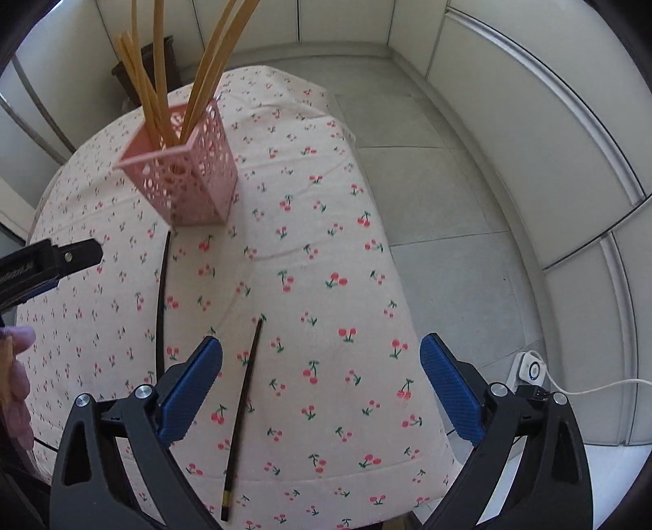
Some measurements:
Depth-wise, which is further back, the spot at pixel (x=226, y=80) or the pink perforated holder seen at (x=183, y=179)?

The spot at pixel (x=226, y=80)

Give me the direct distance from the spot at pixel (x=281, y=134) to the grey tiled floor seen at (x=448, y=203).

46.4 cm

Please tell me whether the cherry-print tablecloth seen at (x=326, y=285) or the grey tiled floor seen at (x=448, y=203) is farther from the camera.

The grey tiled floor

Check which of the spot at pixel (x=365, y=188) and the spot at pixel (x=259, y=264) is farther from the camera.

The spot at pixel (x=365, y=188)

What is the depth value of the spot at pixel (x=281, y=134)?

27.3 cm

